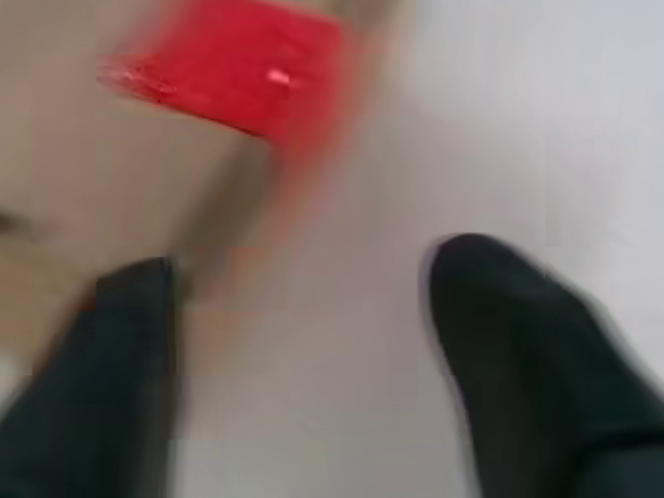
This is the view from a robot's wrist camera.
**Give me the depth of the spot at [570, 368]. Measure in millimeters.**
71mm

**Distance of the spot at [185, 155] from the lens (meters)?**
0.156m

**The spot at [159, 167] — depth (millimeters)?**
154mm

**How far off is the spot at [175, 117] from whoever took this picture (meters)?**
0.163m

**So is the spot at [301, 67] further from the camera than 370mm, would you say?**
no

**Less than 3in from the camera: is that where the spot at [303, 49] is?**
no

